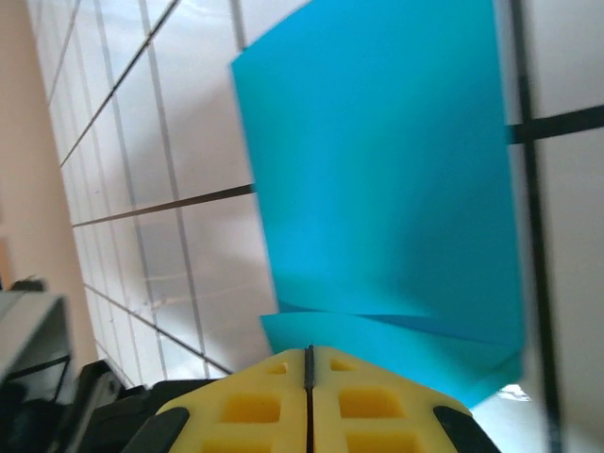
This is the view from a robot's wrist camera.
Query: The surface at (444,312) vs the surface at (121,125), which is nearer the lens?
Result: It looks like the surface at (444,312) is nearer.
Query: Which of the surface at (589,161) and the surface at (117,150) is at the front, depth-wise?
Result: The surface at (589,161), by the look of it.
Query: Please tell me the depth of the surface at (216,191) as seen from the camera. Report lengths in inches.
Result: 7.4 inches from the camera.
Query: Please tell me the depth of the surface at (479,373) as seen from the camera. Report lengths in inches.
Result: I'd estimate 3.6 inches.
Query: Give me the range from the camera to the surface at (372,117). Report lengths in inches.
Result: Maybe 4.1 inches.
